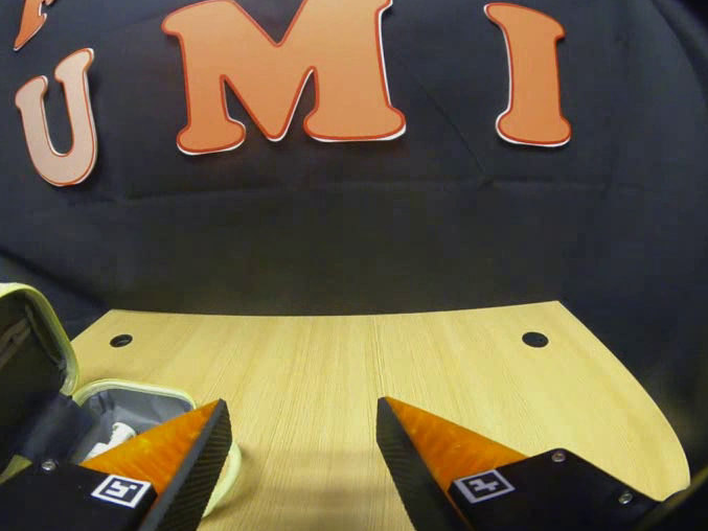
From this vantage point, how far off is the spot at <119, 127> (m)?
The estimated depth of the spot at <119, 127> from the camera is 0.430 meters.

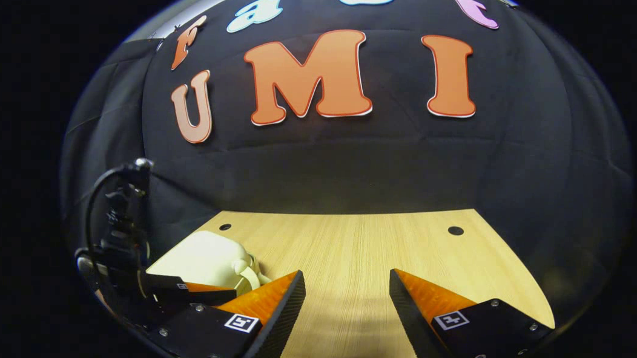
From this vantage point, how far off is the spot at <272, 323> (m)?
The estimated depth of the spot at <272, 323> from the camera is 0.073 meters.

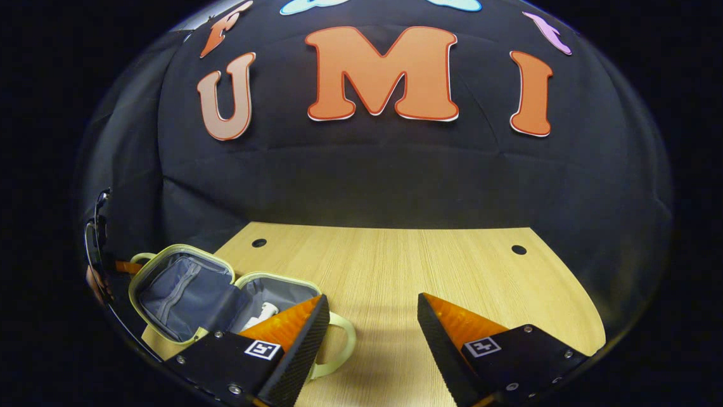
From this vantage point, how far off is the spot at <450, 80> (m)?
The estimated depth of the spot at <450, 80> from the camera is 0.355 meters.

